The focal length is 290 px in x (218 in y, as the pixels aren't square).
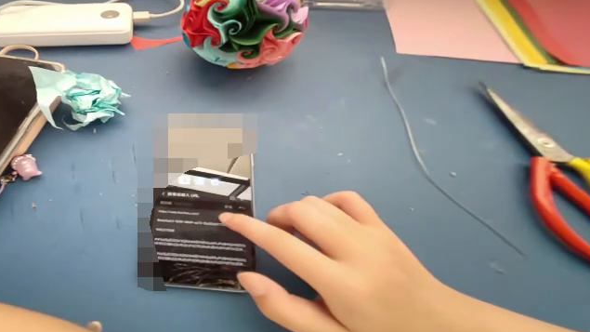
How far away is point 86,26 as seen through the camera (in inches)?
9.19

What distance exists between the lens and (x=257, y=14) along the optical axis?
0.215 metres

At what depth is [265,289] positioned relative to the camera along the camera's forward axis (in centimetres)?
17.0

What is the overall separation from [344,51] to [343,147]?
0.156 meters

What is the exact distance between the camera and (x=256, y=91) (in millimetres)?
290

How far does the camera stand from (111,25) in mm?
244

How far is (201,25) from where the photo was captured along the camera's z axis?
0.213 meters

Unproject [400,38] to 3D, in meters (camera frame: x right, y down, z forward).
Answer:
(0.112, -0.192, 0.379)

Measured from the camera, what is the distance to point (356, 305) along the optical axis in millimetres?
174

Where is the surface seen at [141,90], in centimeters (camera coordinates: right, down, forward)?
(-14.0, -9.5, 24.7)

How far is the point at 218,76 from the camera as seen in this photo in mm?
284

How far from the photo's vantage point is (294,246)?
17.9 cm

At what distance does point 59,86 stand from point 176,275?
200 mm

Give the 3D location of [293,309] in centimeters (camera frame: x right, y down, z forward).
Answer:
(-0.4, 9.5, 17.4)
